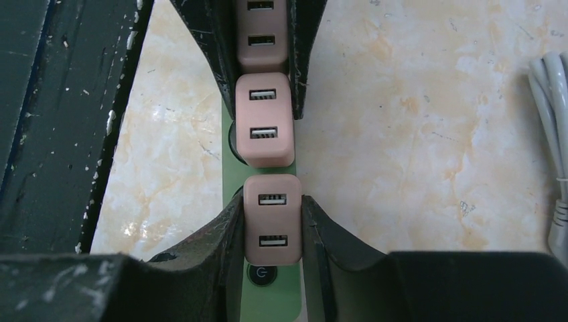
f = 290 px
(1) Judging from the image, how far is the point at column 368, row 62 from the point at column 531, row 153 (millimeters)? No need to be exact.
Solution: 144 millimetres
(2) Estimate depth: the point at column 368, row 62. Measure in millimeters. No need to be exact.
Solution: 220 millimetres
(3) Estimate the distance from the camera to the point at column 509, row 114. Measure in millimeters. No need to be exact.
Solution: 221 millimetres
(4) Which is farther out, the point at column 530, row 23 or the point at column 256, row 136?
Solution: the point at column 530, row 23
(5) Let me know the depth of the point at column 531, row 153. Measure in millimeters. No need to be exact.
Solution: 220 millimetres
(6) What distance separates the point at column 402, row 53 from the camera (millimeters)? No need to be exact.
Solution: 221 millimetres
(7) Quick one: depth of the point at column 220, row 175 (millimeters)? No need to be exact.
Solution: 214 millimetres
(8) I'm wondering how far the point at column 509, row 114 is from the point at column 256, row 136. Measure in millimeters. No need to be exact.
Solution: 209 millimetres
